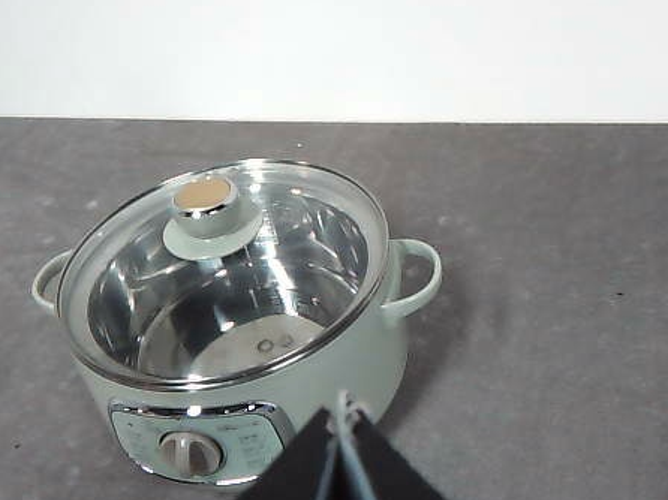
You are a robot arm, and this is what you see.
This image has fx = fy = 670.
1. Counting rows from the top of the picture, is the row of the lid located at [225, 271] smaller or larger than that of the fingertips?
smaller
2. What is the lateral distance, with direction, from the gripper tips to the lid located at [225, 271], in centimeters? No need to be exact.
left: 10 cm
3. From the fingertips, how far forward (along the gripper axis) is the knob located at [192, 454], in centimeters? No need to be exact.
24 cm
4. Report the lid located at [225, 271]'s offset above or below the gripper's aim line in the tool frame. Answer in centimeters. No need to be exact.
down: 12 cm
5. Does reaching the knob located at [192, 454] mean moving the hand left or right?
left
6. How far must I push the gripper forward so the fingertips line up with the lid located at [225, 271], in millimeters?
418 mm
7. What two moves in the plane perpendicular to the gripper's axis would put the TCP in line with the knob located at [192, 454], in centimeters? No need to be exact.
left: 10 cm and down: 18 cm
